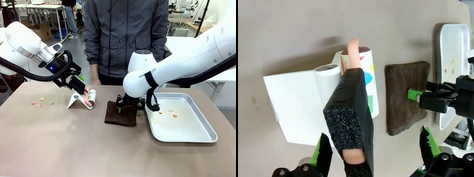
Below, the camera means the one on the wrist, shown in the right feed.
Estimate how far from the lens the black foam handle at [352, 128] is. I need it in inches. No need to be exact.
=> It's about 4in away.
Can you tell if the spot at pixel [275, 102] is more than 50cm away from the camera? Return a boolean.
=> False
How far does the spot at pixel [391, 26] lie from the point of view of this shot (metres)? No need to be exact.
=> The depth is 0.31m.
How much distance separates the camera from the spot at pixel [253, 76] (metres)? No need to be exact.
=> That's 0.18m.
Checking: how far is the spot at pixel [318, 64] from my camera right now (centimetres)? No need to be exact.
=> Close to 24cm.
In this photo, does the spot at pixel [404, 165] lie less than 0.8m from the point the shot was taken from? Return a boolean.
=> True
